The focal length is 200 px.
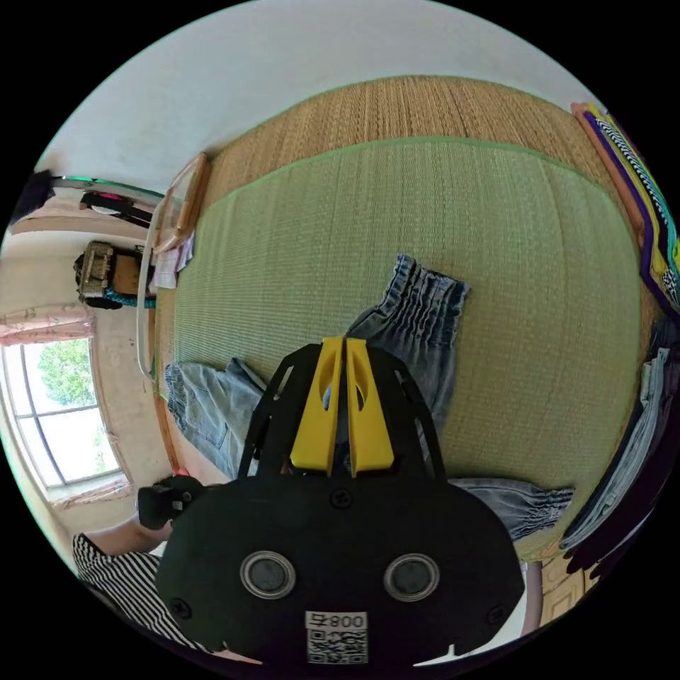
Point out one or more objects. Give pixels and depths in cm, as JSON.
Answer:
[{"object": "light blue jeans", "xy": [418, 322], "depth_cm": 18.9}]

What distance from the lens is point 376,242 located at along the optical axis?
0.701 ft

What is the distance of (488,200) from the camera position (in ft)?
0.506

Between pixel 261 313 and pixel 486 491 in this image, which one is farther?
pixel 261 313

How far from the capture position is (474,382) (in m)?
0.178

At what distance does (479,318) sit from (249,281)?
0.335 m

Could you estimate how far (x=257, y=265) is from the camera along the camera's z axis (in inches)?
11.65

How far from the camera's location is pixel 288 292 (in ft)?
0.887

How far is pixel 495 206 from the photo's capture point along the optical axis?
0.152 m

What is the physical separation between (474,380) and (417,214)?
0.194 m

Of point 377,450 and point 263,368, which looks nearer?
point 377,450

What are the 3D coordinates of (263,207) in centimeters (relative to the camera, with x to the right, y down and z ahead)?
(-14.0, -24.1, 28.8)

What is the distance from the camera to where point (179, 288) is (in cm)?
44.9

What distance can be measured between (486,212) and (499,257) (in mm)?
56

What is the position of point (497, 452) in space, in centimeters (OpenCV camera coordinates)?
(17.8, 12.4, 16.5)

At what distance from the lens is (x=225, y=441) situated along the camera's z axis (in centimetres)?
35.4

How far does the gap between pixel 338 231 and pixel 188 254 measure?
458 mm

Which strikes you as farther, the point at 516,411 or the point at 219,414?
the point at 219,414
